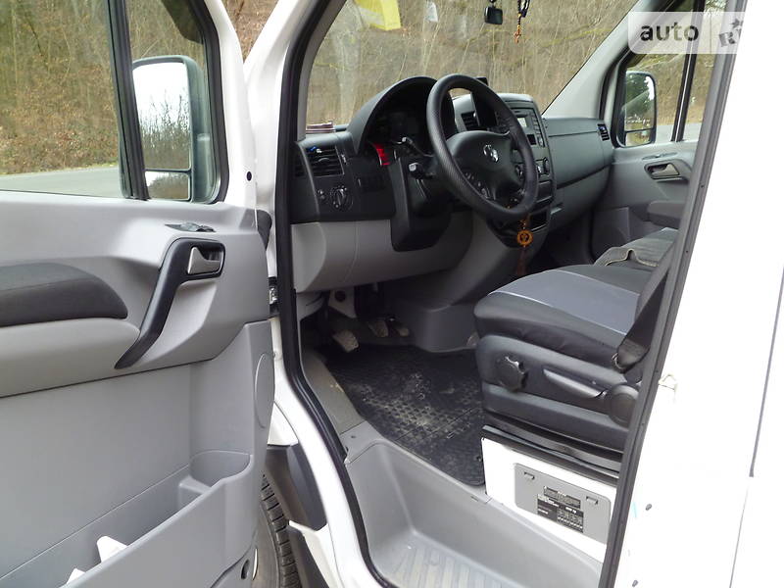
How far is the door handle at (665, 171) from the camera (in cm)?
248.8
